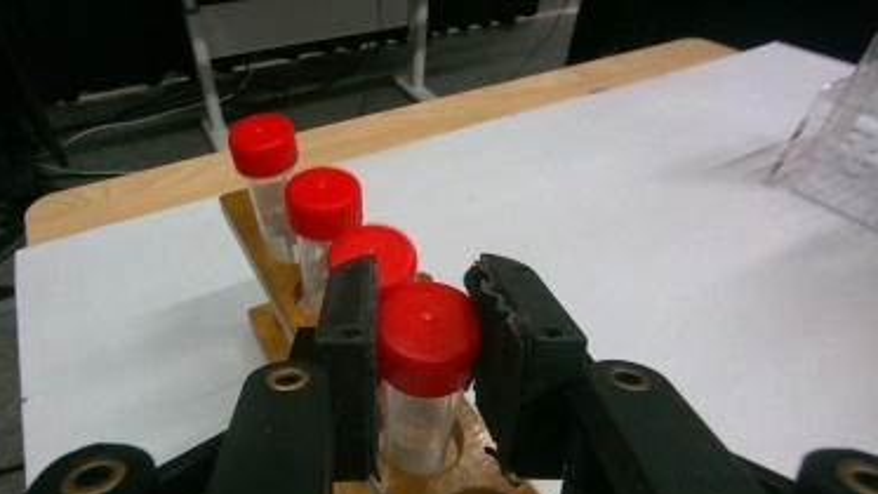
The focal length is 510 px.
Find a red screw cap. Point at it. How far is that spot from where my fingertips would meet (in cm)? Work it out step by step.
Where the fingertips would meet: at (422, 316), depth: about 11.4 cm
Red screw cap: at (321, 189), depth: about 13.8 cm
Ahead = object depth - fingertip depth = 13.8 - 11.4 = 2.4 cm
Right of the fingertips: about -2.5 cm
Down from the fingertips: about -3.3 cm
Straight-line distance = sqrt(ahead^2 + right^2 + down^2) = sqrt(2.4^2 + (-2.5)^2 + (-3.3)^2) = 4.8 cm
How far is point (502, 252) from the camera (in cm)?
32.3
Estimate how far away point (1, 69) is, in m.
1.238
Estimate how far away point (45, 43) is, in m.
1.691
